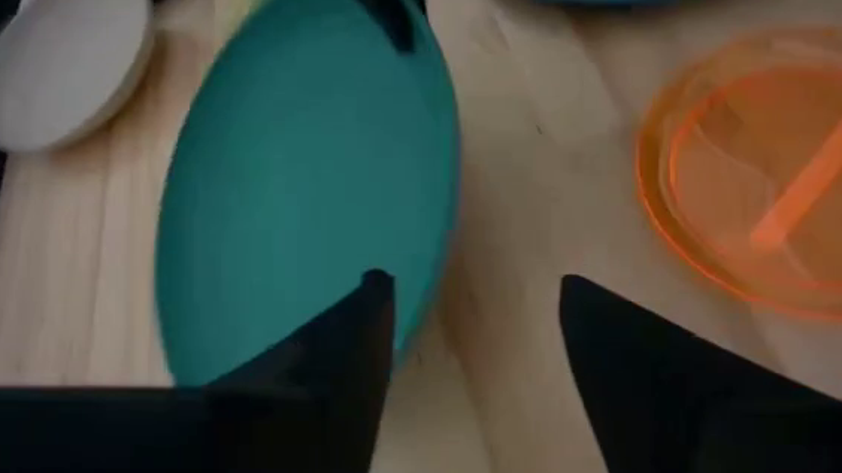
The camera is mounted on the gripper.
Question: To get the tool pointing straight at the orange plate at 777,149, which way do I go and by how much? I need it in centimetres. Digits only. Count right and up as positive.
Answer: 15, 1

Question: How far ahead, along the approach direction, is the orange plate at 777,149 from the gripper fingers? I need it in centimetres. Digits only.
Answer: 14

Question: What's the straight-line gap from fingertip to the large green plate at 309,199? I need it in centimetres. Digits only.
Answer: 15

